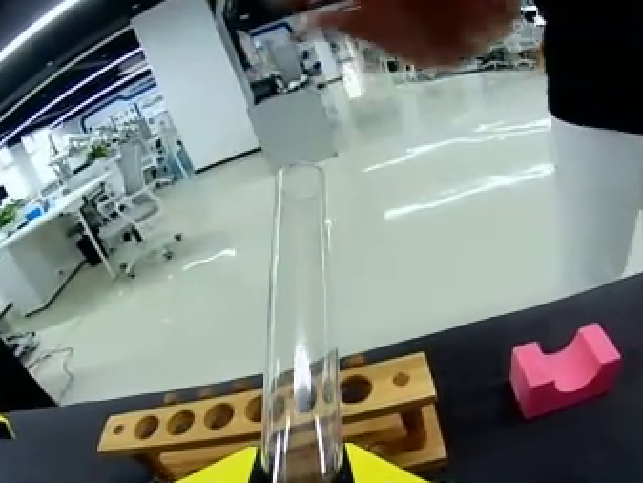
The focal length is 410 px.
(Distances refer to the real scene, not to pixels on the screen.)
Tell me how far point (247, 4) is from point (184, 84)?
1.719 meters

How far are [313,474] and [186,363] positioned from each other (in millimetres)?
1843

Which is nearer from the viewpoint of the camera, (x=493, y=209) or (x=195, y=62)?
(x=493, y=209)

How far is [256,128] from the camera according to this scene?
368.8 centimetres

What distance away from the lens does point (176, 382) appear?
164.5 cm

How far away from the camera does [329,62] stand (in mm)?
5758

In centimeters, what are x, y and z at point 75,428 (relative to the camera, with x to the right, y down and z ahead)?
(-29.7, 21.3, 37.9)

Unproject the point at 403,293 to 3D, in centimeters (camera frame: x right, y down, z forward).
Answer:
(36.4, 22.4, 175.9)

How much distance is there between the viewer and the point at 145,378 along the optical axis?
5.662 ft

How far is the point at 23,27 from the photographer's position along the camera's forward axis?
261.5 cm

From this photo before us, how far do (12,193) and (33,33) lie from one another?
3.256 m

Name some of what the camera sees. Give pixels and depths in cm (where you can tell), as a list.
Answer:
- clear glass test tube (296, 356)
- small pink notched block (563, 367): 25.1 cm

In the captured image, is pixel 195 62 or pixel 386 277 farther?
pixel 195 62

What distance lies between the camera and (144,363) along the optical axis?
184.5 centimetres

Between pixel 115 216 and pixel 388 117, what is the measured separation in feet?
10.224

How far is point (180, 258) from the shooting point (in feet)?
9.358

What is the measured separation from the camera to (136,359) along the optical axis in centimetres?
188.9

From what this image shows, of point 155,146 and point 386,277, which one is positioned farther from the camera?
point 155,146
